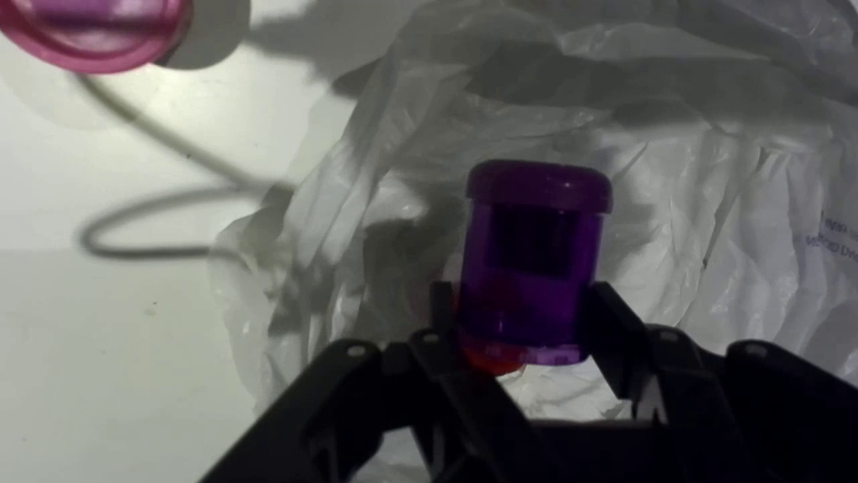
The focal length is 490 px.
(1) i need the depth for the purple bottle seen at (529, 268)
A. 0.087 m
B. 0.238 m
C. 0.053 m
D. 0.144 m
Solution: D. 0.144 m
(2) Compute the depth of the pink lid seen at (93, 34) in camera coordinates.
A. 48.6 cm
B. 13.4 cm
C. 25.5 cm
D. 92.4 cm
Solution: B. 13.4 cm
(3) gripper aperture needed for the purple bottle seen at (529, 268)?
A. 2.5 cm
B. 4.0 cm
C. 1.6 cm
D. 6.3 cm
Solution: B. 4.0 cm
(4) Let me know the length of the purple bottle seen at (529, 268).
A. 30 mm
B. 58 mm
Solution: B. 58 mm
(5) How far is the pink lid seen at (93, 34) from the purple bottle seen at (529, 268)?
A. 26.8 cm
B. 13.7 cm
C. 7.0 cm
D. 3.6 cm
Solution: B. 13.7 cm
